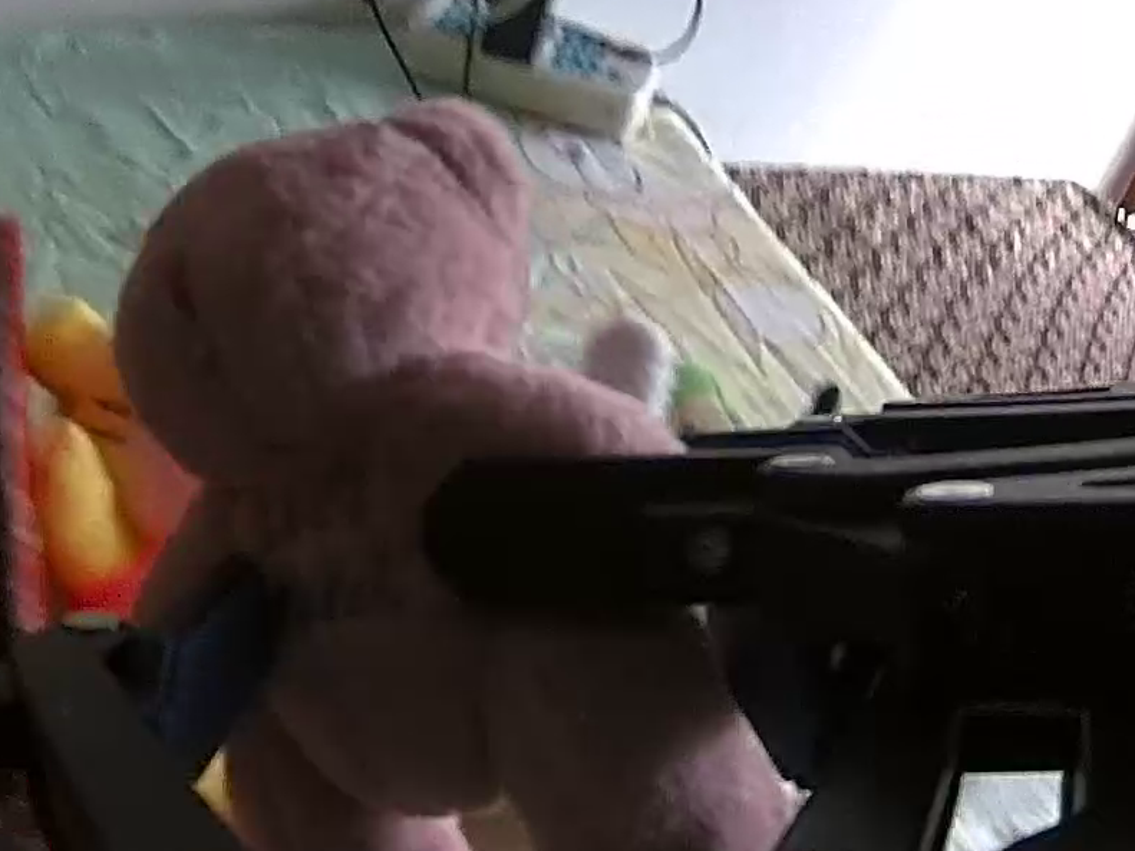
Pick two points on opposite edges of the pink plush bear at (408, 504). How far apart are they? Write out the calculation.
Physical size ≈ 8.5 cm
Edge pixels: (307, 132), (491, 806)
Size in pixels = √((491 − 307)² + (806 − 132)²) = 699 px
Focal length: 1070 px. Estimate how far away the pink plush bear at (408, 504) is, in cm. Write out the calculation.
Distance from the camera = focal length × physical size / size in pixels = 1070 × 8.5 / 699 = 13.0 cm
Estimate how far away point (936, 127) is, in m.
1.054
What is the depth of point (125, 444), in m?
0.291
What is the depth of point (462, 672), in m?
0.117
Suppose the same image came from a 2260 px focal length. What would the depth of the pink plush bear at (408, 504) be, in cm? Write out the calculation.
Distance from the camera = focal length × physical size / size in pixels = 2260 × 8.5 / 699 = 27.5 cm
